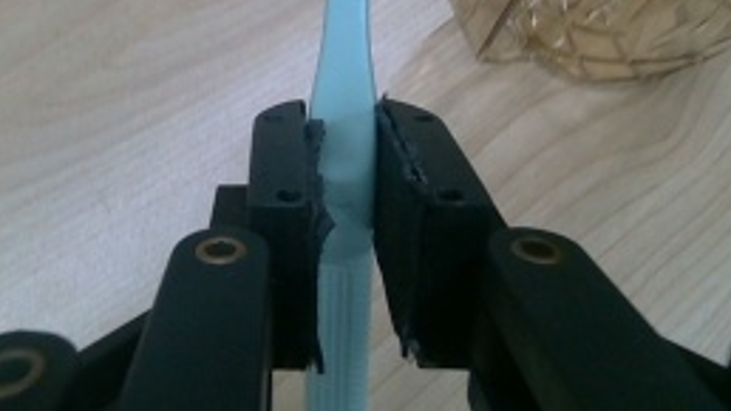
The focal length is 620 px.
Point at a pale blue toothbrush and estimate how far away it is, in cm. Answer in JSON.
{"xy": [338, 63], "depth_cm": 9.9}
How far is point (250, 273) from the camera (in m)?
0.067
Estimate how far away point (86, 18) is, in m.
0.209
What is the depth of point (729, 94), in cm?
21.4
